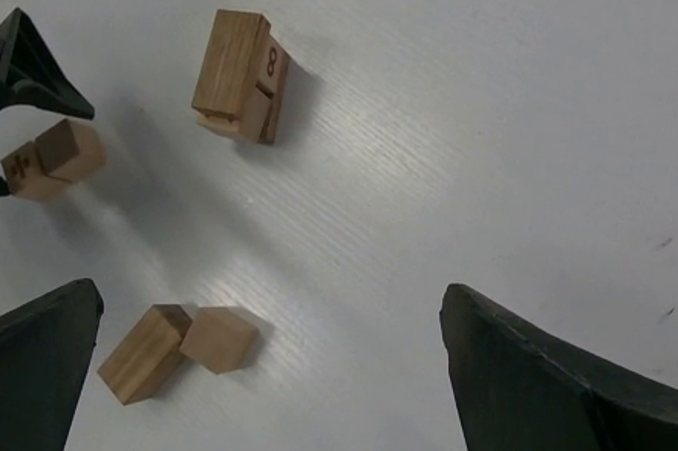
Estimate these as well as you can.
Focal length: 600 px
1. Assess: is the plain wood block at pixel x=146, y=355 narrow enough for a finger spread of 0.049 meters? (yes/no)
Yes
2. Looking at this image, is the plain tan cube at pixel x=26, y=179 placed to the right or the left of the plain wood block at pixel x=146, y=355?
Left
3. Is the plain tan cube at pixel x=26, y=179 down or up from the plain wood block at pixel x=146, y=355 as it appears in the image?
Up
